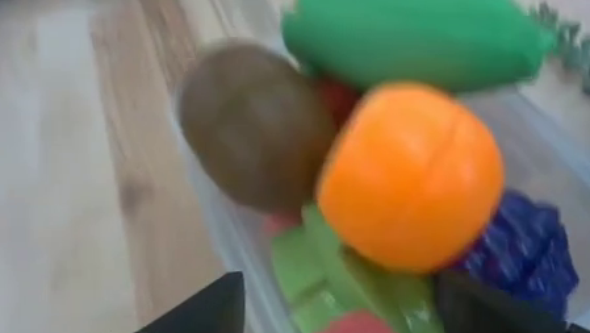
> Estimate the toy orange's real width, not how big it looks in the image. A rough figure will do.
0.05 m
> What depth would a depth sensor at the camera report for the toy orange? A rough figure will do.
0.11 m
